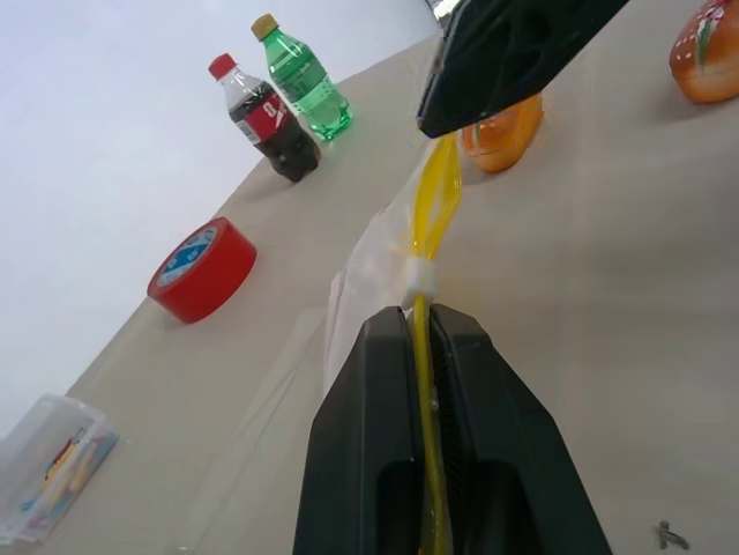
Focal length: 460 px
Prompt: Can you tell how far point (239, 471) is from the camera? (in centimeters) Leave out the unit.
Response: 25.2

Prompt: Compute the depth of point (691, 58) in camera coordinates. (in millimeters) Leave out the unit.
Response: 225

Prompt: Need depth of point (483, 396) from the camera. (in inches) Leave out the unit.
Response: 2.6

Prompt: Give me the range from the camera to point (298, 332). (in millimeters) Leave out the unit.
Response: 317

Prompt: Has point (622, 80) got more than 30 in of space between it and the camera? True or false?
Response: false

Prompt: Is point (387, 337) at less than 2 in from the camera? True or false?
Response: false

